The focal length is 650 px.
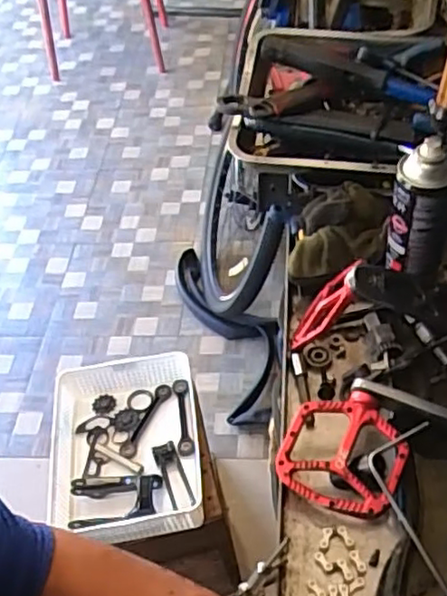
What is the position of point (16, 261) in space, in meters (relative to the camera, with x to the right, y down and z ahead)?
(-0.683, -0.115, 2.239)

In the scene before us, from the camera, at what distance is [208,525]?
3.577 feet

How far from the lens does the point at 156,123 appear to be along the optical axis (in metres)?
2.653

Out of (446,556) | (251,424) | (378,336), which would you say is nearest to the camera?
(446,556)

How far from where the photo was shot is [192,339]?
1885mm

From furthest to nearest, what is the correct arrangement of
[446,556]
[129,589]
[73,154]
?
[73,154] > [446,556] > [129,589]

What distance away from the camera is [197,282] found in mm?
2004

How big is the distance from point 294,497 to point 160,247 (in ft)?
5.247

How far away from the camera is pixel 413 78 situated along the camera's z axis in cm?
85.1

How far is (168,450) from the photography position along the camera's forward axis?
114.2 centimetres

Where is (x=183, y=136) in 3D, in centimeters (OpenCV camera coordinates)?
(-14.9, -61.1, 257.2)

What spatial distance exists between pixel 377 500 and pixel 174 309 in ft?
4.643

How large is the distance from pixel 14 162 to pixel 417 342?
2.163 metres

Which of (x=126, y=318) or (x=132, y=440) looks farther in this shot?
(x=126, y=318)

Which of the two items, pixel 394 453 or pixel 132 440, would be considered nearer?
pixel 394 453

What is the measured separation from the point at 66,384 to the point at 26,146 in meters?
1.606

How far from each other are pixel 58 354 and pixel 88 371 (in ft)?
2.340

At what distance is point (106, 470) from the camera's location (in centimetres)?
114.0

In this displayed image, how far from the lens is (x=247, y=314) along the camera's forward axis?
1.869 m

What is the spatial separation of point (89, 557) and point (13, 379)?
1551mm

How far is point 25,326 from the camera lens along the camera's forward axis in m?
1.991

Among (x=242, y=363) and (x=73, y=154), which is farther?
(x=73, y=154)

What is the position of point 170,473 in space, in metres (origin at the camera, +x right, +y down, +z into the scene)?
(-0.092, 0.307, 1.125)
